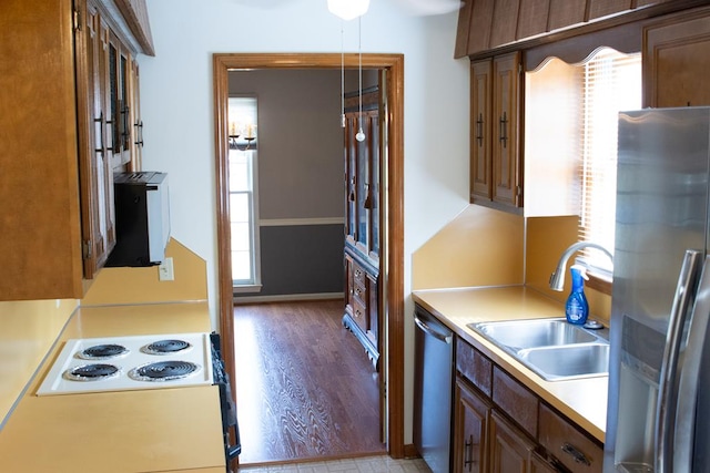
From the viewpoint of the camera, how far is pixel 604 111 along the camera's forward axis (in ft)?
11.1

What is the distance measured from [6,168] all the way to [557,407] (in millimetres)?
1677

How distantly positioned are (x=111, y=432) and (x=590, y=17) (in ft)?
6.39

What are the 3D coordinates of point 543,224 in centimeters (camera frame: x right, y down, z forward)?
(91, -6, 400)

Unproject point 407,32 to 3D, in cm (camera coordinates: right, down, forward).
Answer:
(25, -96, 388)

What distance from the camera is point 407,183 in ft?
13.1

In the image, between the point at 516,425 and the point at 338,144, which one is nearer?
the point at 516,425

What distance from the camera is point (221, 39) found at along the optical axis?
3.75 meters

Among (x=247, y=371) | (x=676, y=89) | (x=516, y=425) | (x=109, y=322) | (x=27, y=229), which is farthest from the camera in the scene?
(x=247, y=371)

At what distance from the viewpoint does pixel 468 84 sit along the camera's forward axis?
13.1ft

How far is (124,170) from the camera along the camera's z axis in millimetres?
3213

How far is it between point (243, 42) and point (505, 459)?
7.01 feet

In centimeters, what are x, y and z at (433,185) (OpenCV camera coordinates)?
(38, -25, 402)

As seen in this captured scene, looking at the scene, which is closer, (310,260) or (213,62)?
(213,62)

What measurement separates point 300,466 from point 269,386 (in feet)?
4.29

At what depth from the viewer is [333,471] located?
13.2ft

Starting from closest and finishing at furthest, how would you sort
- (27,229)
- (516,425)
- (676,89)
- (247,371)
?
1. (27,229)
2. (676,89)
3. (516,425)
4. (247,371)

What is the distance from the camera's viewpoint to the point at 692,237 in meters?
1.66

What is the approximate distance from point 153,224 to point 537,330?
5.67 ft

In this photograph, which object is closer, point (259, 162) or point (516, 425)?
point (516, 425)

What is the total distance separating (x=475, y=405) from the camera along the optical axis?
10.7 feet

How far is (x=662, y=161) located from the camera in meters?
1.75

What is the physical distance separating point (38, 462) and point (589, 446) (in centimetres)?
149
